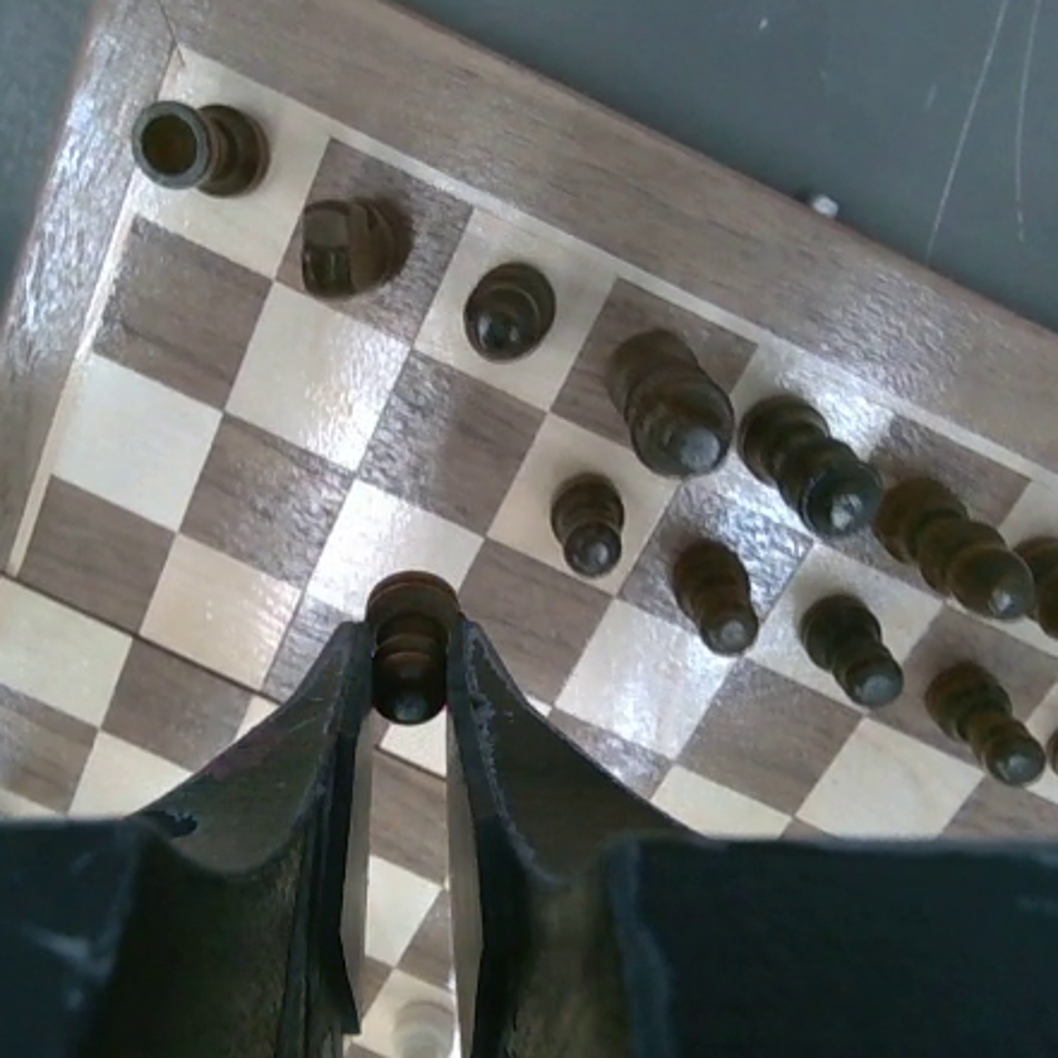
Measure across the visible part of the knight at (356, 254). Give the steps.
Actual span ≈ 1.6 cm
Edges: (356, 197), (356, 296)
Span in pixels = 296 - 197 = 99 px
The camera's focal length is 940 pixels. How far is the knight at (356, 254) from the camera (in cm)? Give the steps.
Distance from the camera = focal length * actual span / span in pixels = 940 * 1.6 / 99 = 15.2 cm
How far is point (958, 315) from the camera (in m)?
0.177
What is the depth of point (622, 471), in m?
0.193
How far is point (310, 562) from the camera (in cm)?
20.6
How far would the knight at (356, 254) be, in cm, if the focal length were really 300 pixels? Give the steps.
Distance from the camera = focal length * actual span / span in pixels = 300 * 1.6 / 99 = 4.8 cm
